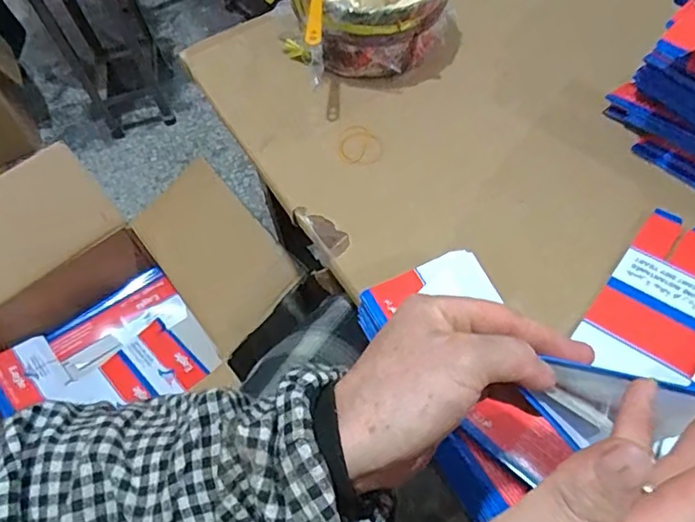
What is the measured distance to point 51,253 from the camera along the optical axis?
3.567 ft

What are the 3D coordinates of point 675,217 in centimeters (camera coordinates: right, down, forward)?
(29.4, -3.9, 49.9)

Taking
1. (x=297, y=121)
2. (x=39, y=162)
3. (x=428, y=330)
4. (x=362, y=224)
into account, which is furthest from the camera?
(x=39, y=162)

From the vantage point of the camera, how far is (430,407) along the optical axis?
0.226 meters

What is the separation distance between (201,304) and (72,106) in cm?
142.9

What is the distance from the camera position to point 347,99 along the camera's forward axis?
2.119 ft

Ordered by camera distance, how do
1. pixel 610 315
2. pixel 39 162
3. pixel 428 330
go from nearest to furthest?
pixel 428 330, pixel 610 315, pixel 39 162

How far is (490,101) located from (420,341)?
0.443 metres

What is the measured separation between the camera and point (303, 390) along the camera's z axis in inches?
9.49

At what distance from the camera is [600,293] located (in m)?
0.472

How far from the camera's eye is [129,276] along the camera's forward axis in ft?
3.666

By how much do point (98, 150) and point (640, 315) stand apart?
1725 mm

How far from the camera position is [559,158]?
55.9cm

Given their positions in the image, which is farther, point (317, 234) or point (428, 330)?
point (317, 234)

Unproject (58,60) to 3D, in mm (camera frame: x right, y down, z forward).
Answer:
(-1067, -738, 2056)

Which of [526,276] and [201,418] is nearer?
[201,418]

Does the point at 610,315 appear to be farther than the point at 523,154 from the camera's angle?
No

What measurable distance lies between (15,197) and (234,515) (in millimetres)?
980

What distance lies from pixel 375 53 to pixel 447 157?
0.146 meters

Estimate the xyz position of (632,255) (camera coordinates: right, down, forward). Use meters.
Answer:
(0.248, -0.005, 0.485)

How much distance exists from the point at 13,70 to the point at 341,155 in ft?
4.900

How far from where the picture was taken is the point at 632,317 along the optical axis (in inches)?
18.01

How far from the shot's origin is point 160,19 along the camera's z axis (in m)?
2.236
